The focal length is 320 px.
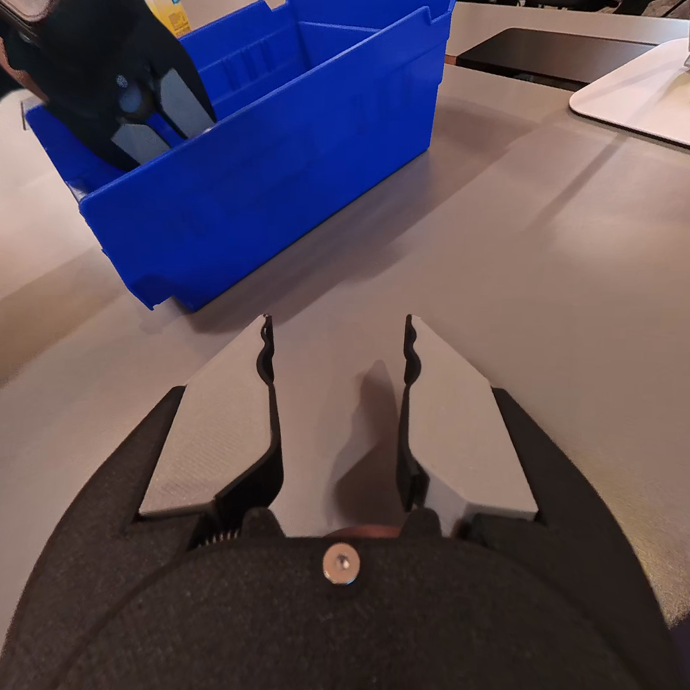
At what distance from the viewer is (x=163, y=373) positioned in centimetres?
21.6

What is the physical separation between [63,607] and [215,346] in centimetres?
18.5

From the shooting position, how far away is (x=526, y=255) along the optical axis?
21.5 centimetres

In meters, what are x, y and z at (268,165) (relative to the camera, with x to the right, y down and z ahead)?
(-0.050, -0.115, 0.202)

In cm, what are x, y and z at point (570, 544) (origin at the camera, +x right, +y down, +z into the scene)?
(4.0, 3.5, 5.7)

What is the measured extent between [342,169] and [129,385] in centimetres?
22.4

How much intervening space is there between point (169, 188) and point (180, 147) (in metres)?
0.02

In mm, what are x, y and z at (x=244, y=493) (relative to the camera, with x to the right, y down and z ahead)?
(-21, 31, 65)

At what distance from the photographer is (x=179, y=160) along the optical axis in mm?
165

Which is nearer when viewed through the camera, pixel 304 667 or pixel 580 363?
pixel 304 667

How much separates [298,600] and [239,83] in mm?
437

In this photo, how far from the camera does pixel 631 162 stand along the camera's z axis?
244 mm

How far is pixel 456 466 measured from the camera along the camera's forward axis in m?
0.07

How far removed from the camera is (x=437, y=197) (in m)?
0.26

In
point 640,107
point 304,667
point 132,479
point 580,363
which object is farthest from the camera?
point 640,107

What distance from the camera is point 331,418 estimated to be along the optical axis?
0.582ft

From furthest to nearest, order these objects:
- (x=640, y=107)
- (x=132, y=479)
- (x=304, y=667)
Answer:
(x=640, y=107)
(x=132, y=479)
(x=304, y=667)

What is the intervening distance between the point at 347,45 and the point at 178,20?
0.57m

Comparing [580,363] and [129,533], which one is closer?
[129,533]

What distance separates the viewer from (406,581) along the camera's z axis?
0.05 m

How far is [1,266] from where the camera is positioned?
1.089 feet

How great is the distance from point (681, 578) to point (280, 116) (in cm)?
28.4

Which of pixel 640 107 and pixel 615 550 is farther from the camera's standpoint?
pixel 640 107
